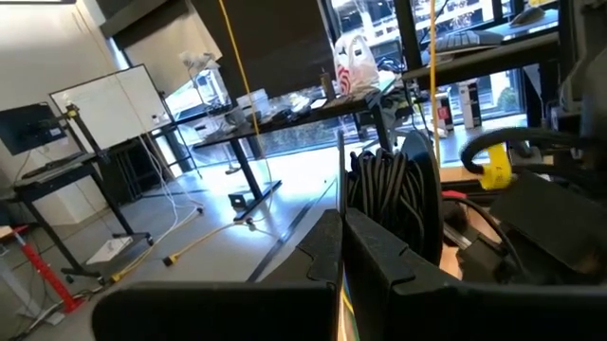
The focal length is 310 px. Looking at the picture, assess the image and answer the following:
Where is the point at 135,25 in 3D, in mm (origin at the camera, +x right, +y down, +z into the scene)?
(-2156, -1872, 3827)

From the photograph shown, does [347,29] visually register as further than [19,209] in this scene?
Yes

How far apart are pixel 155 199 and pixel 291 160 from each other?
2059 millimetres

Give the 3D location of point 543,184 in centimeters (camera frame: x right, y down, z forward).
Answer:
(14.1, 0.6, 18.0)

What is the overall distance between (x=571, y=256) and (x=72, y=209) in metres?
4.79

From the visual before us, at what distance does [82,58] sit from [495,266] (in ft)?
16.05

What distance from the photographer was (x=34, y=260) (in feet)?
7.45

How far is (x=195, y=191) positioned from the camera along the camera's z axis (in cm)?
406.5

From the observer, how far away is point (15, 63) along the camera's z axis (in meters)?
3.35

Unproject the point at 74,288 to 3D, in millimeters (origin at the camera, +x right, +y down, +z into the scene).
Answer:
(-1995, 992, 2610)

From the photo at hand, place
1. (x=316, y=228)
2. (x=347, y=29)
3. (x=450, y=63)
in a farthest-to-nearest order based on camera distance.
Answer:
(x=347, y=29) > (x=450, y=63) > (x=316, y=228)

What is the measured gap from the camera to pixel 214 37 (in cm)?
354.8

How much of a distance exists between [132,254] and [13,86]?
7.912 ft

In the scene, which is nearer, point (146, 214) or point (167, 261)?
point (167, 261)

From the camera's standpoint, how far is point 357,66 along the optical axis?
1982mm

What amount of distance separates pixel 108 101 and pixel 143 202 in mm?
1473

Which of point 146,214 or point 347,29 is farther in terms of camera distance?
point 146,214

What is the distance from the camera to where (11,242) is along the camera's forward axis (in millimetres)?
2314

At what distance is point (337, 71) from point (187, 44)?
7.998 feet

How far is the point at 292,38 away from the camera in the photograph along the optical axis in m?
3.28

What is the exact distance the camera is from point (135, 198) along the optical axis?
4.23 m

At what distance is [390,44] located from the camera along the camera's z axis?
313.4 centimetres

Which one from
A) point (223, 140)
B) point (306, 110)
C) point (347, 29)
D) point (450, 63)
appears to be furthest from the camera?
point (347, 29)
